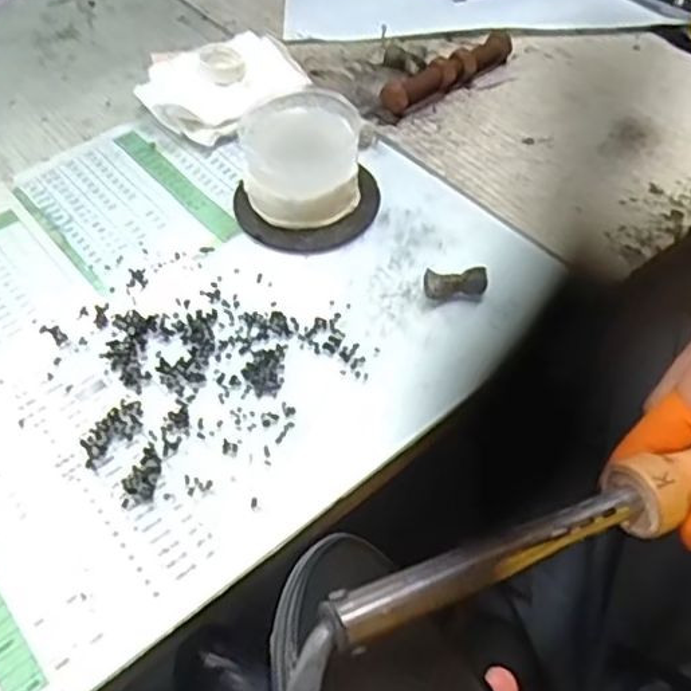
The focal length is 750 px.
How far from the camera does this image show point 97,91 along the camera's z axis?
0.510 meters

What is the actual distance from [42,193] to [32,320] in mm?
103

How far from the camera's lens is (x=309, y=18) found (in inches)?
24.10

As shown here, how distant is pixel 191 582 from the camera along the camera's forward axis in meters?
0.304

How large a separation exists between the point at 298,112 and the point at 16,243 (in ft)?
0.582

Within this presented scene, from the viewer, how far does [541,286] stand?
1.316 ft

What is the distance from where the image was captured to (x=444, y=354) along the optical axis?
1.222ft

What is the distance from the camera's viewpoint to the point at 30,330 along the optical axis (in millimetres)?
381

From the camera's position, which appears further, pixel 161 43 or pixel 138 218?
pixel 161 43

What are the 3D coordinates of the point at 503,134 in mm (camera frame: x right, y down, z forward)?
(101, -135, 482)

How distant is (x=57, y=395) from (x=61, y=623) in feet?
0.363

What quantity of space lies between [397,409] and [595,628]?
238 millimetres

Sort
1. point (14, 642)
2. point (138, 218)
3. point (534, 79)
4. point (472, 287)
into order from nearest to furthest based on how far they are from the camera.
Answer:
1. point (14, 642)
2. point (472, 287)
3. point (138, 218)
4. point (534, 79)

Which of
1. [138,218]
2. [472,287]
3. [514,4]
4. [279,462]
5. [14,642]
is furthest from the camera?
[514,4]

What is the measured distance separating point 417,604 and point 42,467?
188 millimetres

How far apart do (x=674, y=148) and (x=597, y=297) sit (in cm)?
13.6

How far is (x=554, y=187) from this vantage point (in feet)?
1.489

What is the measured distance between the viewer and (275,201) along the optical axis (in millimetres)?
405

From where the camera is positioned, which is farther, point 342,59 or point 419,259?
point 342,59

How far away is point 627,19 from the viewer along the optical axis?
562 mm

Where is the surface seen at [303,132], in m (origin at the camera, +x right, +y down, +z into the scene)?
(-0.023, -0.119, 0.418)

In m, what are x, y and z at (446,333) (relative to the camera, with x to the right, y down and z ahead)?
(0.051, -0.006, 0.380)
